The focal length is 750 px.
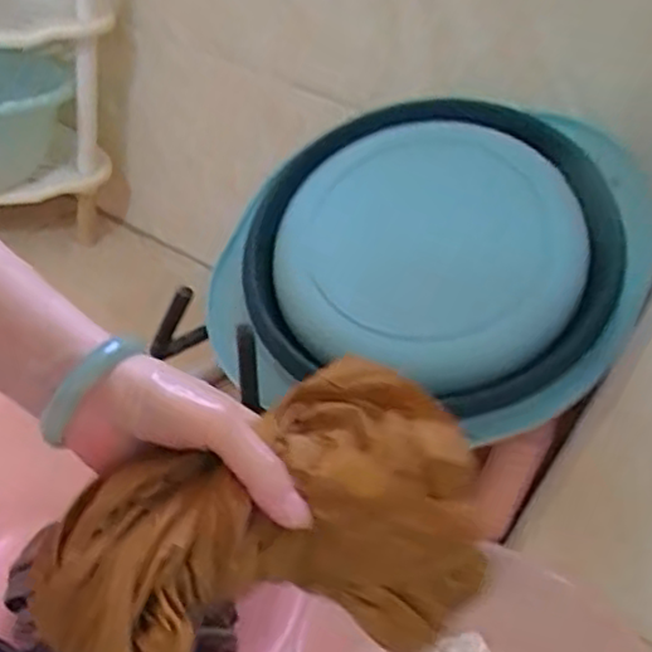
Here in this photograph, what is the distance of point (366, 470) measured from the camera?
352mm

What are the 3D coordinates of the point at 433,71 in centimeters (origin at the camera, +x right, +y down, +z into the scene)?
(10.9, -26.6, 89.2)

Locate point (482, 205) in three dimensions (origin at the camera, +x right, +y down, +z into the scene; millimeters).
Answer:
(144, -108, 774)

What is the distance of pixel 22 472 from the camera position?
675 mm

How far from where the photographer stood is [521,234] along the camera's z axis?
2.446 ft

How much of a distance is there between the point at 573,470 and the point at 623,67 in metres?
0.38

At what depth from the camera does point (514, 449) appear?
0.70m

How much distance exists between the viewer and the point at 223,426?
13.37 inches

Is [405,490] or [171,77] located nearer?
[405,490]

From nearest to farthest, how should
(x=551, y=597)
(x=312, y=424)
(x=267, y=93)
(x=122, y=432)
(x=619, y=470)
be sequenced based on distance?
(x=122, y=432) → (x=312, y=424) → (x=619, y=470) → (x=551, y=597) → (x=267, y=93)

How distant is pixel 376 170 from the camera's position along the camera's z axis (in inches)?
31.36

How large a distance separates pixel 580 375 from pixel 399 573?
0.38m

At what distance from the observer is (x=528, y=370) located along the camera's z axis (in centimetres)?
68.7

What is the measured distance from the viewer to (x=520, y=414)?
2.226 ft

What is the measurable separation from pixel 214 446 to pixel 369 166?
513 millimetres

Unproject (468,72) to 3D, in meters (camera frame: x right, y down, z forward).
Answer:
(0.144, -0.261, 0.886)

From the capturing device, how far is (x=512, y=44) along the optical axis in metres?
0.83

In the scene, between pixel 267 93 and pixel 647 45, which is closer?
pixel 647 45

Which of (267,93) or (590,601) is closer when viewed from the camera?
(590,601)

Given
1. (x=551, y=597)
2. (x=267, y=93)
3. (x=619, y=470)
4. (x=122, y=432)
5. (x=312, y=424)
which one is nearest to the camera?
(x=122, y=432)

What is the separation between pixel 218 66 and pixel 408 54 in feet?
0.82

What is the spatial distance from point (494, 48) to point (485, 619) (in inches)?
22.35

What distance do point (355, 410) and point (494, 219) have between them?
429mm
